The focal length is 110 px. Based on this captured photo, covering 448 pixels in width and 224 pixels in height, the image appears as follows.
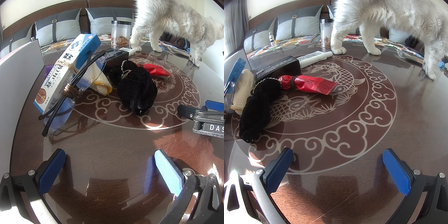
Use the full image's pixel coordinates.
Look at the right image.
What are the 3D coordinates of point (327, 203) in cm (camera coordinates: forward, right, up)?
(7.6, -0.9, -9.0)

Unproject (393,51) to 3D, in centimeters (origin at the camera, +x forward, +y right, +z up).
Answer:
(37.1, 25.6, 27.8)

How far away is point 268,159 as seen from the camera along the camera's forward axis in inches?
4.07

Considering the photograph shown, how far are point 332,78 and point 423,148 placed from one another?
20.2 centimetres

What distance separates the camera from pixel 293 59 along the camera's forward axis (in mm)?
200

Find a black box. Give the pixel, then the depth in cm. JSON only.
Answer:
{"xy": [277, 68], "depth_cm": 17.9}

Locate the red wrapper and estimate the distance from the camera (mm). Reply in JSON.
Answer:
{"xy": [309, 84], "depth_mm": 151}

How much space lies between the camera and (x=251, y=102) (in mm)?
107

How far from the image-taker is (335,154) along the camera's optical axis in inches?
4.38

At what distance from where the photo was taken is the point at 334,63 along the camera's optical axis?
0.251 meters

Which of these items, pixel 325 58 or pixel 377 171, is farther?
pixel 325 58

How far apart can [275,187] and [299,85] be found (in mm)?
147

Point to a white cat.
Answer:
(396,21)

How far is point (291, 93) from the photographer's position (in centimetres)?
17.9

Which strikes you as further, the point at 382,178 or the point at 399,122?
the point at 399,122

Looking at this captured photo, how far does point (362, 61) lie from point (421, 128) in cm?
22.1

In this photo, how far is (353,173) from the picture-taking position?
0.320 ft

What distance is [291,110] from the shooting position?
153 mm

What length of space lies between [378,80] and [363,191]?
0.197 m

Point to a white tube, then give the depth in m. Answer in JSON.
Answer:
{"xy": [315, 58], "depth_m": 0.244}

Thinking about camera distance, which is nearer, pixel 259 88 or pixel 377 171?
pixel 377 171

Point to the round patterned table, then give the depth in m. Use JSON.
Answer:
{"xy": [413, 117], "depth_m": 0.142}
